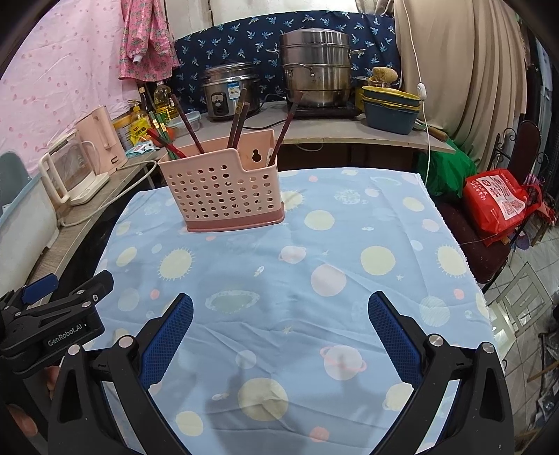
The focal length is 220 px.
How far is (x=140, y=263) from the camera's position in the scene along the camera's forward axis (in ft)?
1.096

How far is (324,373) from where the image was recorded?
0.193 meters

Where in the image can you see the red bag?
(499,202)

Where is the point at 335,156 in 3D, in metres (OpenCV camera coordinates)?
(0.197, -0.286, 0.733)

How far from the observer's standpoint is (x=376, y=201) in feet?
1.261

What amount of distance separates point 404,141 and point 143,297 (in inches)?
30.48

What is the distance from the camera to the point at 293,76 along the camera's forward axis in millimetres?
631

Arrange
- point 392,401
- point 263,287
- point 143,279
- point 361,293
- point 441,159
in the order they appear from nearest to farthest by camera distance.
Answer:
1. point 392,401
2. point 361,293
3. point 263,287
4. point 143,279
5. point 441,159

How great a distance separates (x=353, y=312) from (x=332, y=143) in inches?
24.49

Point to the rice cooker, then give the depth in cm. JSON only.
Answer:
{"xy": [230, 91], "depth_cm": 72.3}

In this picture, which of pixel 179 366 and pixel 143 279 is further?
pixel 143 279

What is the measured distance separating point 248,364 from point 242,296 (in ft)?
0.303

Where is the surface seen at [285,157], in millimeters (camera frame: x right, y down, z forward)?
(17, -269, 721)

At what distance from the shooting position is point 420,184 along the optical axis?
0.436 metres

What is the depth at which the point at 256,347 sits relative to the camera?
0.729ft

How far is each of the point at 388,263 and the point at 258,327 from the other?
198mm

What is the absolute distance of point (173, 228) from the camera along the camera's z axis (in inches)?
15.43

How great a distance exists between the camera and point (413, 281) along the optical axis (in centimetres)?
25.2

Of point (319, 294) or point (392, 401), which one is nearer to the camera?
point (392, 401)
